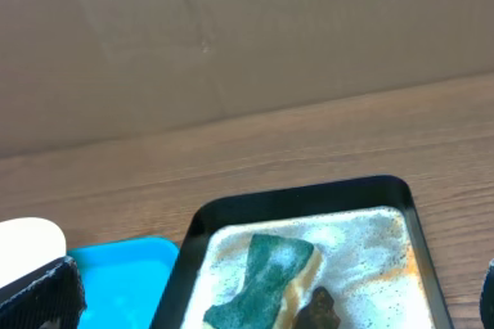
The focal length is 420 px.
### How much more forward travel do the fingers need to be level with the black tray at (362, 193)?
23.7 centimetres

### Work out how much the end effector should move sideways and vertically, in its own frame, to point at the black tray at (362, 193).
right by 7.1 centimetres, down by 13.2 centimetres

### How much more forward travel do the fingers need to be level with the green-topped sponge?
11.6 centimetres

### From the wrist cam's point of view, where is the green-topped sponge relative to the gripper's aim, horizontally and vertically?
left by 2.1 centimetres, down by 15.1 centimetres

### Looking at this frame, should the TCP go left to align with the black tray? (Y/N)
N

